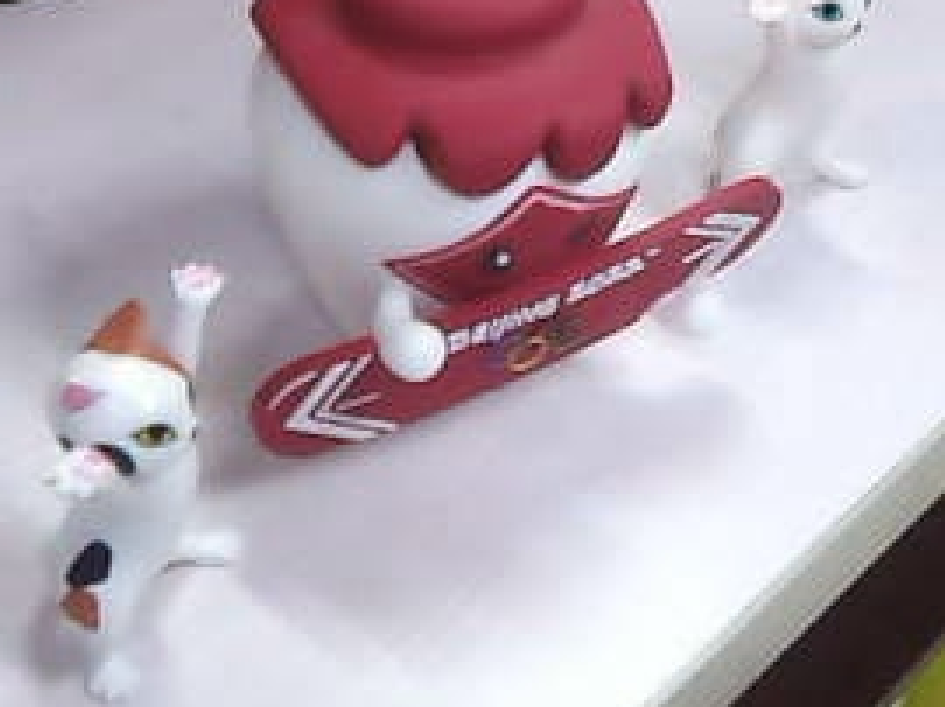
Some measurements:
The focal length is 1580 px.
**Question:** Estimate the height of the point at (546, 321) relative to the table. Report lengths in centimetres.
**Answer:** It's 2.5 centimeters up.

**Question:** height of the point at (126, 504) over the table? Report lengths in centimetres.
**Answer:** It's 3.4 centimeters up.

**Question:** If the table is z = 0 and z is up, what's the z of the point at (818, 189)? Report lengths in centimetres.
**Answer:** It's 0.0 centimeters up.

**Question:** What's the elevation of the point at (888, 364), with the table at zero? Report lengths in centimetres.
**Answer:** It's 0.0 centimeters up.

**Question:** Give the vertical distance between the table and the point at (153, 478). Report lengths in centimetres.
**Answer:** It's 3.7 centimeters up.

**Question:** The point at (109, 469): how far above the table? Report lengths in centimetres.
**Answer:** It's 4.3 centimeters up.

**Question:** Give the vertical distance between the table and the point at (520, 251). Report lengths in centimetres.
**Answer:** It's 4.1 centimeters up.

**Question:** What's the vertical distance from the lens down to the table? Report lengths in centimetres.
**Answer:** It's 19.3 centimeters up.

